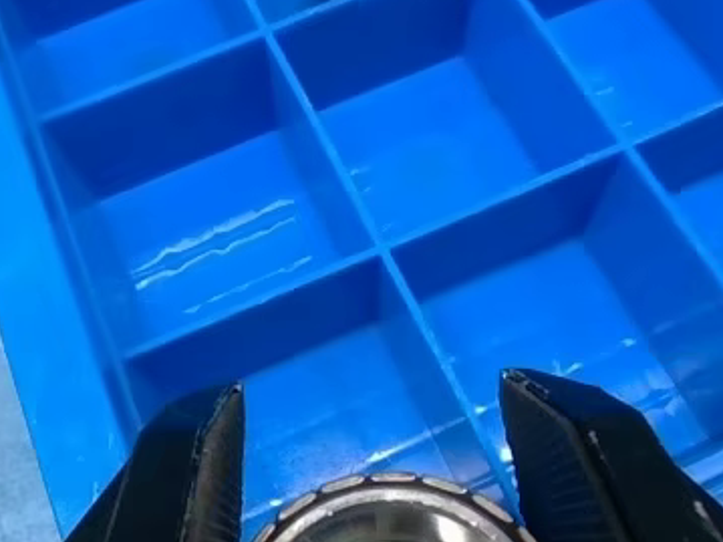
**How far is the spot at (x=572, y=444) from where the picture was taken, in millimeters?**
That's 83 millimeters.

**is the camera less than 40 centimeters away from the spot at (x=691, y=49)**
Yes.

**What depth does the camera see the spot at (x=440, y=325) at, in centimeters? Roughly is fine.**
It's about 18 centimeters away.

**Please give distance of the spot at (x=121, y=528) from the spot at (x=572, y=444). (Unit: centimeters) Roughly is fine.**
roughly 5 centimeters

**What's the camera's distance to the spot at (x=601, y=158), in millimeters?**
Around 157 millimeters.

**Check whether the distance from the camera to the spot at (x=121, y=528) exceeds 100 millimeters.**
No.

